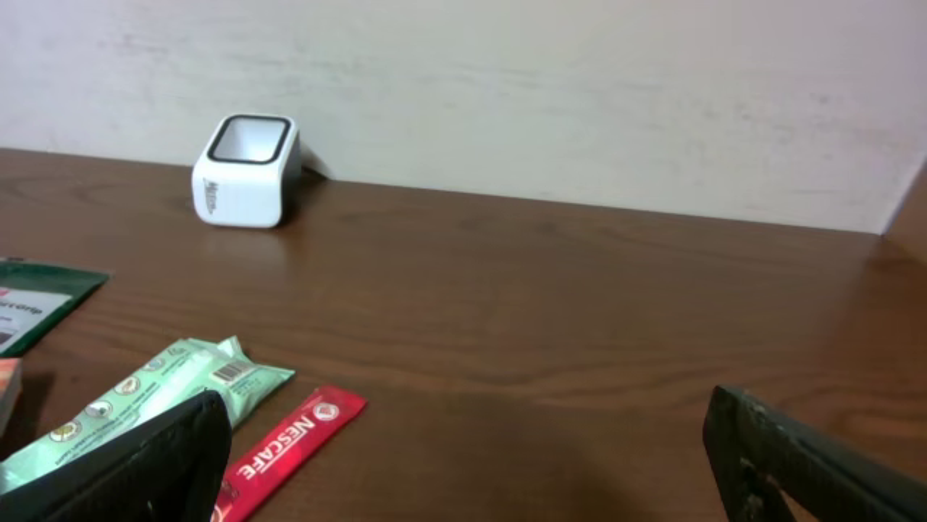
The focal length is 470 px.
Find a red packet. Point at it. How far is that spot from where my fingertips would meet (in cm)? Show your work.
Where the fingertips would meet: at (458, 432), depth ≈ 9.5 cm
Red packet: at (255, 476), depth ≈ 24.6 cm
Forward = object depth - fingertip depth = 24.6 - 9.5 = 15.1 cm
Right of the fingertips ≈ -10.7 cm
Down from the fingertips ≈ 8.0 cm
Straight-line distance = √(forward² + right² + down²) = √(15.1² + (-10.7)² + 8.0²) = 20.2 cm
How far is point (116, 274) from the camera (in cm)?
40.0
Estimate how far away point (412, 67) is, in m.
0.53
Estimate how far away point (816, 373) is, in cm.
37.0
